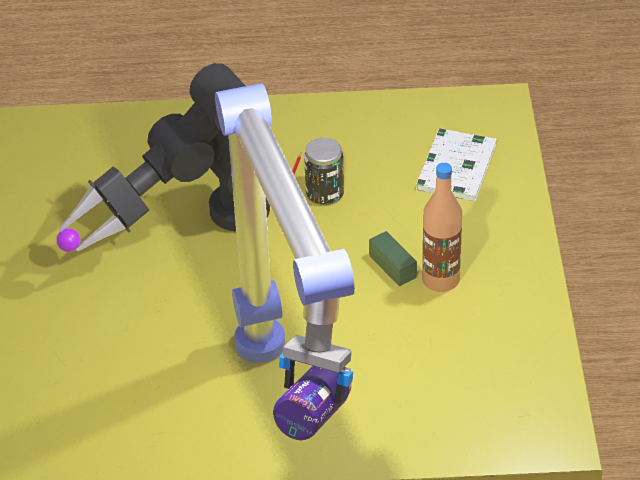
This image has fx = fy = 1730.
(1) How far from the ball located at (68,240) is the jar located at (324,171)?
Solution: 0.6m
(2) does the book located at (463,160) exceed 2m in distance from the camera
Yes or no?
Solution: yes
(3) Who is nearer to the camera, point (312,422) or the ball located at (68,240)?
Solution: point (312,422)
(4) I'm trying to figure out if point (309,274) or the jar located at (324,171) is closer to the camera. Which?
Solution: point (309,274)
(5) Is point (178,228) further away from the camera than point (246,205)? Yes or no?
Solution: yes
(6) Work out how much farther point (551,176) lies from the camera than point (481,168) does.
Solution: 1.1m
